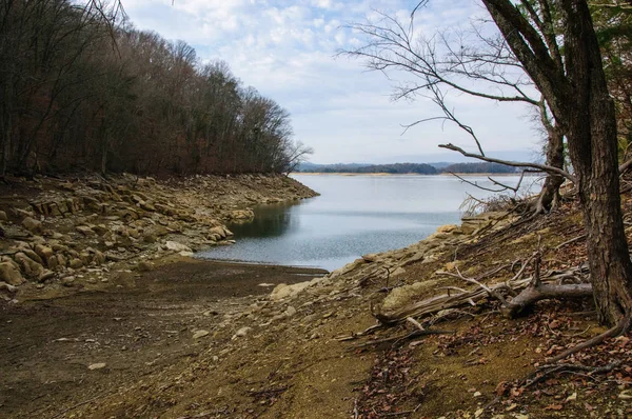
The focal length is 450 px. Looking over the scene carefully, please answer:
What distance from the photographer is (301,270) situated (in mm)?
15766

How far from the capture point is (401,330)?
4.60 m

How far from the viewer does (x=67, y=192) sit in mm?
20281

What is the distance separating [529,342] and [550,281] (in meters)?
1.00

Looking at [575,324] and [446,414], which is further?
[575,324]

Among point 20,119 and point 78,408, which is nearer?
point 78,408

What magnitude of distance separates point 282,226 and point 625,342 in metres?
26.5

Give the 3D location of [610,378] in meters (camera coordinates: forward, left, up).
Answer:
(2.60, -1.70, -0.98)

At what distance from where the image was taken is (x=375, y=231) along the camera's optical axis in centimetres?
2633

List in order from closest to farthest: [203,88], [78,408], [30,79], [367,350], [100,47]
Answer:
[367,350] → [78,408] → [30,79] → [100,47] → [203,88]

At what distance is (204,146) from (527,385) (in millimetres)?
48995

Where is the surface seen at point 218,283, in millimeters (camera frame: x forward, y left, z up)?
(13062, 2831, -2158)

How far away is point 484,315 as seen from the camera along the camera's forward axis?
13.8 ft

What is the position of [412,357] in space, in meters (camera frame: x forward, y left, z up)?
(3.85, -0.83, -1.27)

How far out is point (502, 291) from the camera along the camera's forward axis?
429cm

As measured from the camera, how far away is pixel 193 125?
158ft

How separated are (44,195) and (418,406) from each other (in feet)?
64.6

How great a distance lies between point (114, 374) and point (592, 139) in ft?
22.1

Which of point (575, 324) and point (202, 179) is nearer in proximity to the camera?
point (575, 324)

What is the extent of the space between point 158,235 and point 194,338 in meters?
13.5

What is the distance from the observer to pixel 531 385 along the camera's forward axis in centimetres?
279

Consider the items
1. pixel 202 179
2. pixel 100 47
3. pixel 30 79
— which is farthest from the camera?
pixel 202 179

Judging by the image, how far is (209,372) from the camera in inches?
222
